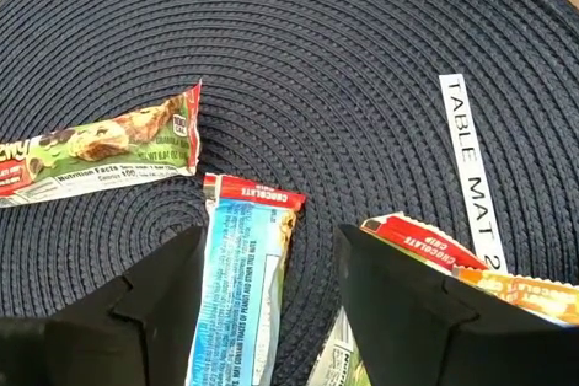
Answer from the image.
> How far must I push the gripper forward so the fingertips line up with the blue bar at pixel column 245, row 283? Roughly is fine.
About 0.03 metres.
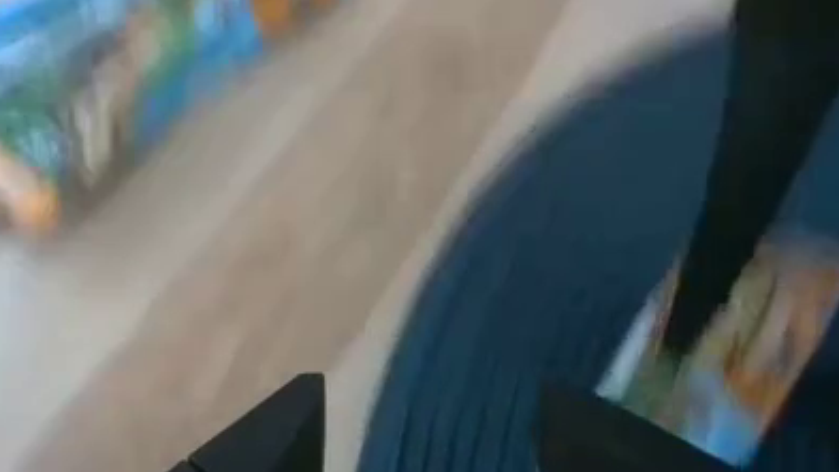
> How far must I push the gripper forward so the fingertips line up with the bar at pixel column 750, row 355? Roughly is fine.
About 0.03 metres.
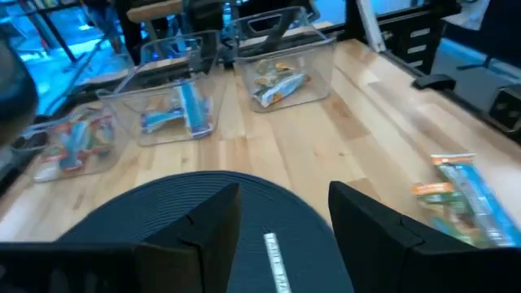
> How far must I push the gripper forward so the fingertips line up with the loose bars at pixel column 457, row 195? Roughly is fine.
About 0.13 metres.
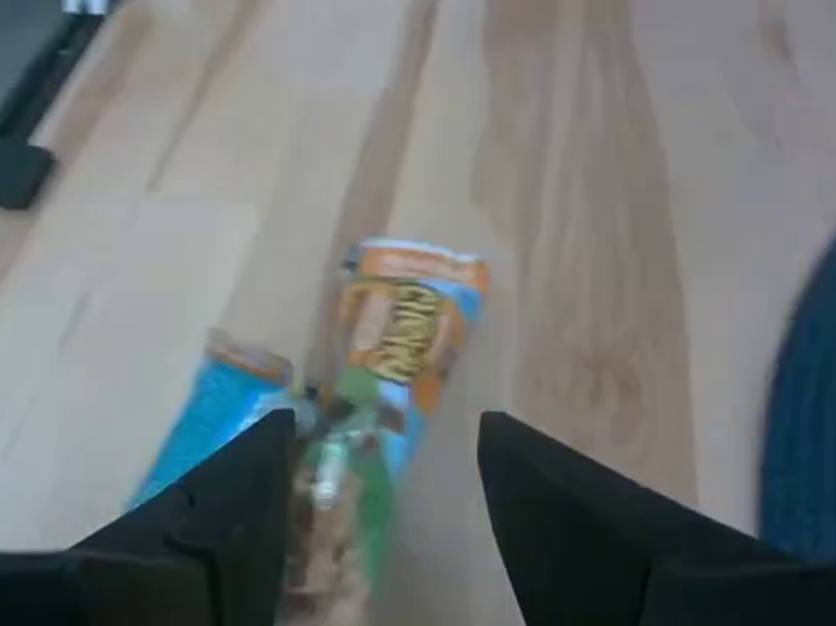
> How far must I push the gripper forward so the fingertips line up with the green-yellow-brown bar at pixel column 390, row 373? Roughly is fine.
About 0.03 metres.
